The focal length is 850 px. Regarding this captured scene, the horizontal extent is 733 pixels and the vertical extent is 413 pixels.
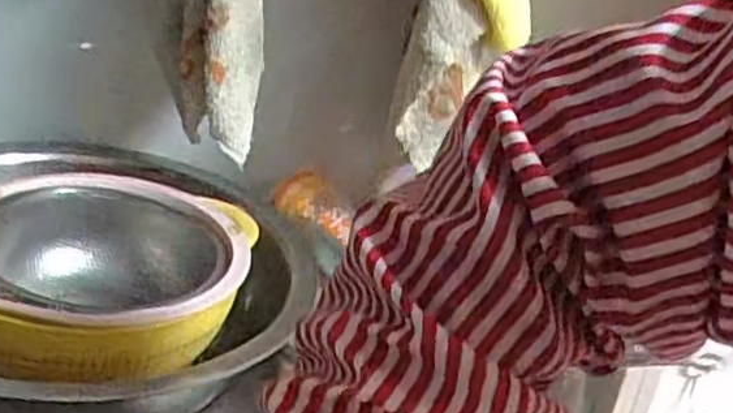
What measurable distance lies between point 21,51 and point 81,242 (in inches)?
12.29

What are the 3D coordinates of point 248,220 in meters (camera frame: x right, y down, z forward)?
(-0.100, 0.012, 0.712)

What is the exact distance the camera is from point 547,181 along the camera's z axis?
0.978ft

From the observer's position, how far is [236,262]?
652 mm

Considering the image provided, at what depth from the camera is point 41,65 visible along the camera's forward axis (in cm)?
90.0

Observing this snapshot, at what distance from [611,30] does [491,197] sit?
7.4 cm

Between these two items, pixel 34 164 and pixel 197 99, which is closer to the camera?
pixel 197 99

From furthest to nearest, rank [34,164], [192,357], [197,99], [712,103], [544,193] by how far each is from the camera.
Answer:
[34,164] → [197,99] → [192,357] → [544,193] → [712,103]

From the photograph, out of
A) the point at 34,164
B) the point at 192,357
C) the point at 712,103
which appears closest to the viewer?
the point at 712,103

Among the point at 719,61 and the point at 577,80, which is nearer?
the point at 719,61

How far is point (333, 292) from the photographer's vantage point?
1.232 feet

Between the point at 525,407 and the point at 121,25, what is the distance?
2.116 ft

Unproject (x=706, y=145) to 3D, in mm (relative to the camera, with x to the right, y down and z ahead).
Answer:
(107, -19, 271)

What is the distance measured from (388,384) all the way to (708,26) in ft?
0.55

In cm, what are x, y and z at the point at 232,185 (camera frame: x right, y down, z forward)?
(-12.1, -1.9, 76.2)

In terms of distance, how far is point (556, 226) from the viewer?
30.1 centimetres

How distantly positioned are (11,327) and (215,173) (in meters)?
0.28

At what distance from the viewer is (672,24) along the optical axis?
0.976ft

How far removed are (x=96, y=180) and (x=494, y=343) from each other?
0.50 metres

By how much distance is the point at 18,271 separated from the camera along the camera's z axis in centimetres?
68.6

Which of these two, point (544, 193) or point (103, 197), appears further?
point (103, 197)

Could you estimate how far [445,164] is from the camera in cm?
33.9

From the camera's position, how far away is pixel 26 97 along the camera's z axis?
94.2cm
